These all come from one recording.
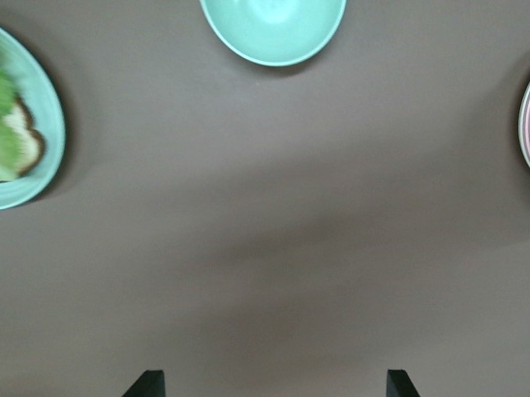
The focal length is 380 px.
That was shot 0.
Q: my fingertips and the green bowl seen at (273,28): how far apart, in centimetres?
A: Roughly 35.3 centimetres
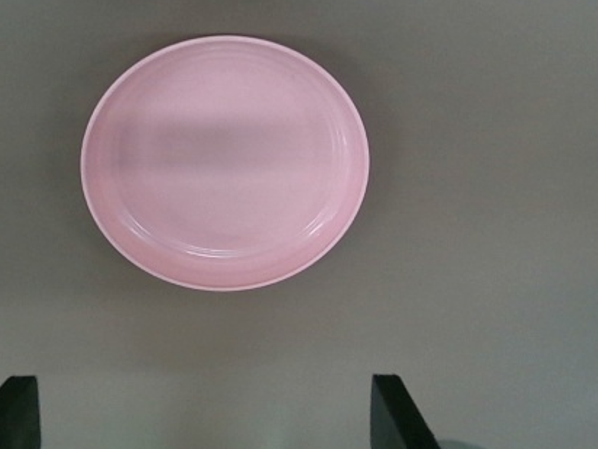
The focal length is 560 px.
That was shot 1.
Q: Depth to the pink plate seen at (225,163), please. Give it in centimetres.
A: Roughly 41.2 centimetres
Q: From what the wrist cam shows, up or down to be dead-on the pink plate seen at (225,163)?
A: Up
